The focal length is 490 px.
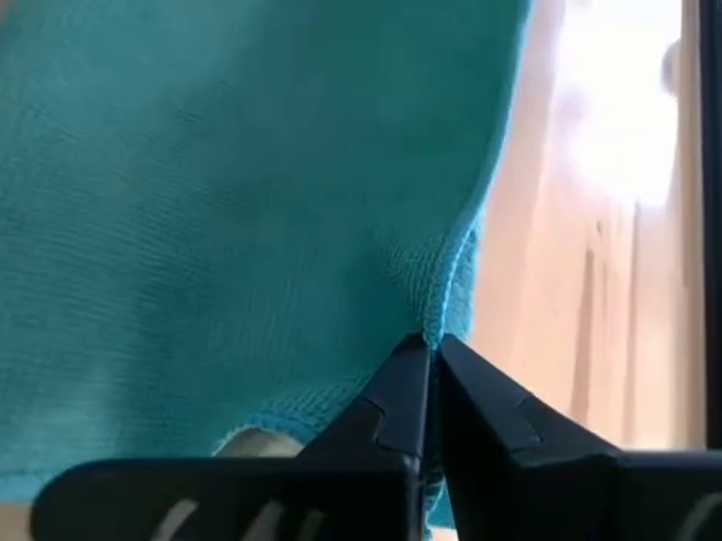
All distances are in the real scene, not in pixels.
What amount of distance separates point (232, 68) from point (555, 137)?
170mm

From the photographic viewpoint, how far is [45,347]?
102mm

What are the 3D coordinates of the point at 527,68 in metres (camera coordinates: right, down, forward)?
(0.082, -0.100, 0.237)

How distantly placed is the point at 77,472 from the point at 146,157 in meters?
0.10

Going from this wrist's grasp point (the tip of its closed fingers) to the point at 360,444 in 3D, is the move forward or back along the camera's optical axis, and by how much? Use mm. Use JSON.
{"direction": "back", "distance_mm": 48}

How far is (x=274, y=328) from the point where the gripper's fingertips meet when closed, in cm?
4.2

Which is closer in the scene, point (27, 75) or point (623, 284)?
point (27, 75)

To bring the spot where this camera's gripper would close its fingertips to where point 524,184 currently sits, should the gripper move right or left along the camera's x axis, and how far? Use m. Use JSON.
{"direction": "right", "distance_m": 0.058}

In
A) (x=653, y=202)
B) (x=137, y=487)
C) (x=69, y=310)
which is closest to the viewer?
(x=137, y=487)

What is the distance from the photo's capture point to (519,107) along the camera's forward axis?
22.6 centimetres

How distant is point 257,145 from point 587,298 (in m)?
0.17

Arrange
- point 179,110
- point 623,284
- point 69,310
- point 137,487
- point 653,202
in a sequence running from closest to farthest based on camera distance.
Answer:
point 137,487 < point 69,310 < point 179,110 < point 623,284 < point 653,202

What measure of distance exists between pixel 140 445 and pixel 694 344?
319mm

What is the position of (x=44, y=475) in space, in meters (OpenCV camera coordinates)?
(-0.062, 0.040, 0.097)

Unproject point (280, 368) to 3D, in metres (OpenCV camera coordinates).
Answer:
(-0.020, 0.025, 0.125)

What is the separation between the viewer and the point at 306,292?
13.1 centimetres

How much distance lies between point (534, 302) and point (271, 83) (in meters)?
0.14

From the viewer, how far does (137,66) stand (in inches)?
4.75

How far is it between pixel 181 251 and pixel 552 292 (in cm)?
15.9

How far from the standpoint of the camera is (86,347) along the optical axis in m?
0.11

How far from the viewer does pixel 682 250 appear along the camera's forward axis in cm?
31.4

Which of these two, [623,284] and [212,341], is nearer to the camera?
[212,341]

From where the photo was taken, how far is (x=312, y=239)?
0.14m

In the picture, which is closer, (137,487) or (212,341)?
(137,487)

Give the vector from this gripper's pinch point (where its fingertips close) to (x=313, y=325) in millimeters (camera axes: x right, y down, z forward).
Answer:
(-27, -5, 20)

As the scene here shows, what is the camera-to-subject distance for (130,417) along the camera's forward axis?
0.11 m

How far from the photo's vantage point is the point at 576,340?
0.22 meters
